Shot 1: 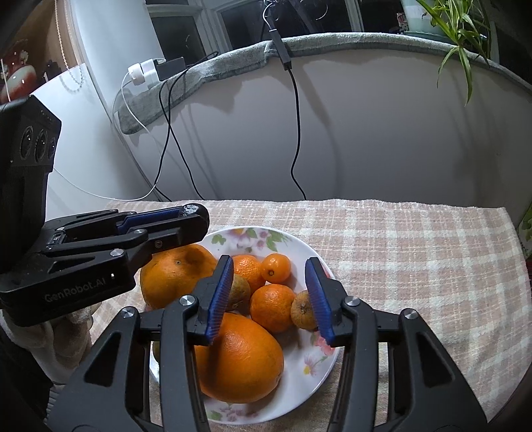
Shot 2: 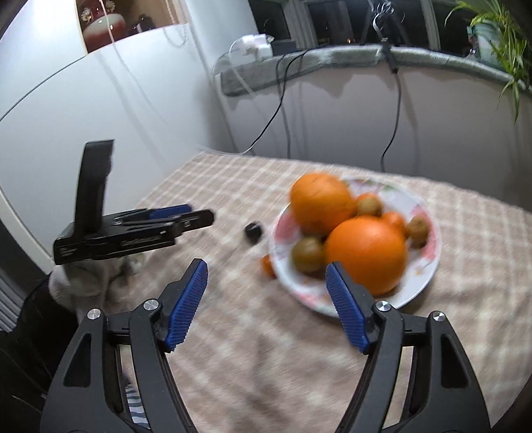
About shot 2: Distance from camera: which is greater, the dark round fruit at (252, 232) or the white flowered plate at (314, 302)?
the dark round fruit
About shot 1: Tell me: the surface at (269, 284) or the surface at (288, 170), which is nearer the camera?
the surface at (269, 284)
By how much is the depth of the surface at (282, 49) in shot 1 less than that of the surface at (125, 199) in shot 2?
20.5 cm
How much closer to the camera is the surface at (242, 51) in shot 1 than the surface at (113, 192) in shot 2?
14.6 cm
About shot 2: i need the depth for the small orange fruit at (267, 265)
21.8 cm
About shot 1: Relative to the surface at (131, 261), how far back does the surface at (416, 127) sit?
18.3 cm
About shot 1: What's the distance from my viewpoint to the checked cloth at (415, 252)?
16.3 cm
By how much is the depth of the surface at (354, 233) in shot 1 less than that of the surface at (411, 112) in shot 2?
10.3 cm
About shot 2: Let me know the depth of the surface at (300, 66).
36.2 cm
